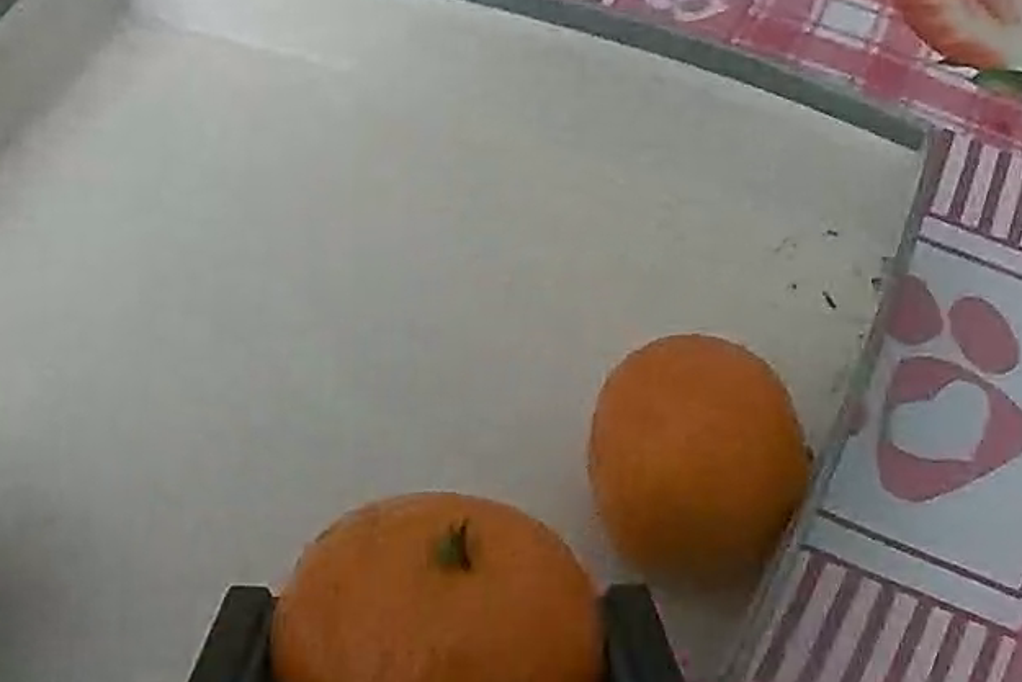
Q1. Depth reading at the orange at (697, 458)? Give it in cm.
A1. Roughly 13.1 cm.

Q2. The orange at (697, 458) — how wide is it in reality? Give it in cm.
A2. Roughly 3.1 cm.

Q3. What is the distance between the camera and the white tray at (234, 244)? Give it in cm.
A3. Roughly 20.4 cm.

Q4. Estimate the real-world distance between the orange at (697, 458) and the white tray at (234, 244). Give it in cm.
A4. Roughly 11.1 cm.

